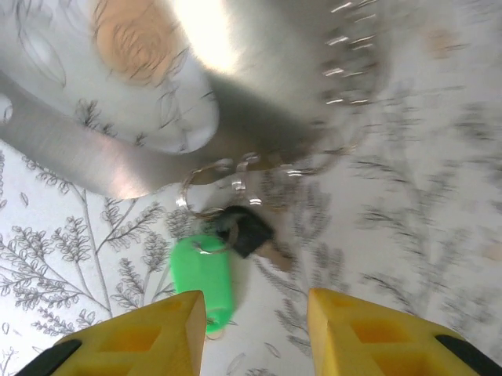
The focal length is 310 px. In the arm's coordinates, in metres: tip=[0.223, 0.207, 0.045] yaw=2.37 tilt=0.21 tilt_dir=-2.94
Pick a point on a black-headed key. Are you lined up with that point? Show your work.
Black-headed key: pixel (255, 233)
Spot straight below the gripper: (246, 257)
Offset right in the image ≈ 0.004 m
Offset up in the image ≈ 0.011 m
Image right, in the arm's axes = (cos(yaw), sin(yaw)) = (cos(2.37), sin(2.37)) = (-0.717, 0.697)
Image up, in the arm's axes = (-sin(yaw), cos(yaw)) = (-0.697, -0.717)
Move = offset right × image right + offset up × image up = 0.004 × (-0.717, 0.697) + 0.011 × (-0.697, -0.717) = (-0.011, -0.005) m
Goal = tip + move = (0.223, 0.207) + (-0.011, -0.005) = (0.212, 0.202) m
Distance to move = √((-0.011)² + (-0.005)²) = 0.012 m
Lined up (within 0.02 m)? 0.012 < 0.02, so yes
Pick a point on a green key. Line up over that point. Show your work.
Green key: pixel (199, 264)
Spot straight below the gripper: (246, 257)
Offset right in the image ≈ -0.018 m
Offset up in the image ≈ -0.001 m
Image right, in the arm's axes = (cos(yaw), sin(yaw)) = (cos(2.37), sin(2.37)) = (-0.717, 0.697)
Image up, in the arm's axes = (-sin(yaw), cos(yaw)) = (-0.697, -0.717)
Move = offset right × image right + offset up × image up = -0.018 × (-0.717, 0.697) + (-0.001) × (-0.697, -0.717) = (0.014, -0.012) m
Goal = tip + move = (0.223, 0.207) + (0.014, -0.012) = (0.237, 0.195) m
Distance to move = √(0.014² + (-0.012)²) = 0.018 m
Lined up to begin with (within 0.02 m)? 0.018 < 0.02, so yes
